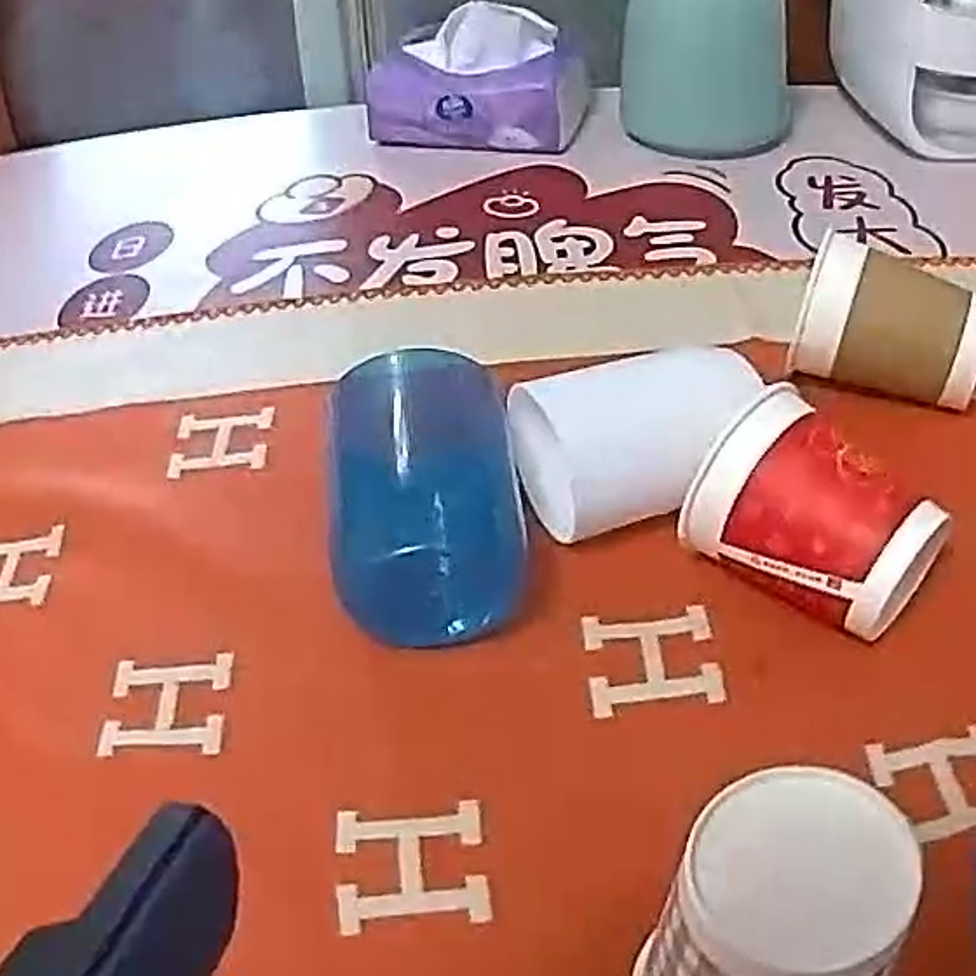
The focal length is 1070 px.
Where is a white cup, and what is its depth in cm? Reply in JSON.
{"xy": [624, 459], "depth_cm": 39.7}
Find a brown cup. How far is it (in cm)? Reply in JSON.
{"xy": [894, 328], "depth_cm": 46.2}
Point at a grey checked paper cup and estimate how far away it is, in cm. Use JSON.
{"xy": [781, 955], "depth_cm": 21.6}
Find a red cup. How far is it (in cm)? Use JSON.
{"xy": [816, 528], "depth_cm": 36.3}
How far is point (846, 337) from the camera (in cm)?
46.5
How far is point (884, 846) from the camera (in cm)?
23.3
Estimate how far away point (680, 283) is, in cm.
57.3
